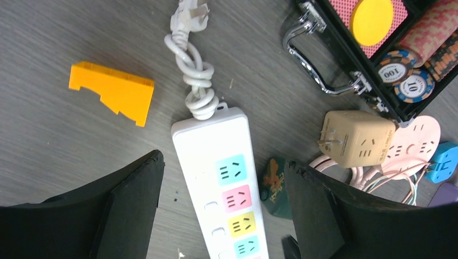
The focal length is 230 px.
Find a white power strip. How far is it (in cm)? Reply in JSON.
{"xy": [212, 141], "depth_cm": 23.7}
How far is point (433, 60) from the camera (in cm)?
26.7
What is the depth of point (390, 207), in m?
0.066
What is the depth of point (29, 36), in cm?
19.2
